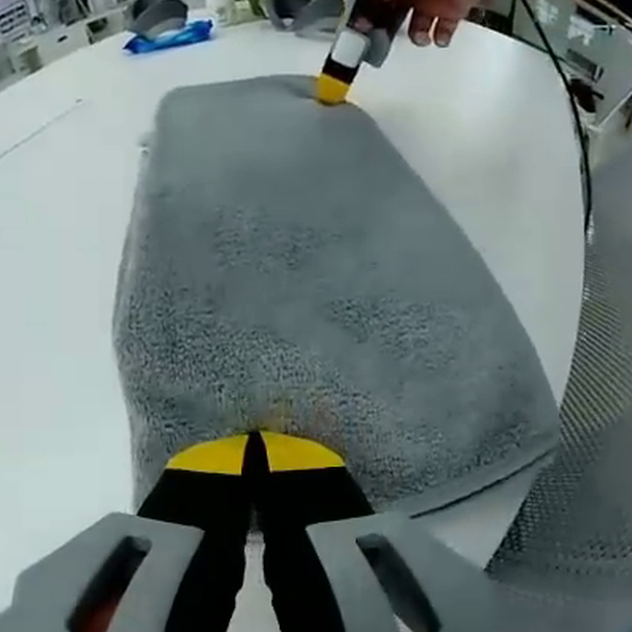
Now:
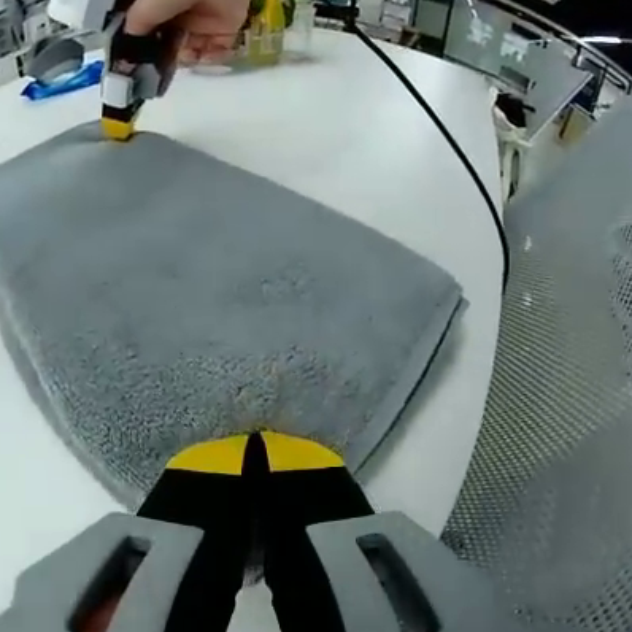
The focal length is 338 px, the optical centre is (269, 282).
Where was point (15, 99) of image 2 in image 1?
[116, 52]
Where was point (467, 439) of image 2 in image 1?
[568, 325]
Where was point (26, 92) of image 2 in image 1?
[128, 47]
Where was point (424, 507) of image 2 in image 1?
[547, 367]
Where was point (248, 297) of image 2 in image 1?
[424, 198]
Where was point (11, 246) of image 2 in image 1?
[191, 154]
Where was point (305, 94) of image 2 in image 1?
[407, 63]
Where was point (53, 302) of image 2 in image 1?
[258, 192]
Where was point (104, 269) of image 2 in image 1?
[301, 171]
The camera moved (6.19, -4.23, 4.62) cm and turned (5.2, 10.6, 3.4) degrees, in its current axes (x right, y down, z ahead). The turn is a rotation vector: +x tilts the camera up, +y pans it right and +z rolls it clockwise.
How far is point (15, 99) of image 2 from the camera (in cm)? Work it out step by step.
In image 1: (116, 52)
Lens distortion: too large to triangulate
Depth ≈ 48.2 cm
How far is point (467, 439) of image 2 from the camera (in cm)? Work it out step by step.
In image 1: (568, 325)
Lens distortion: too large to triangulate
Depth ≈ 12.4 cm
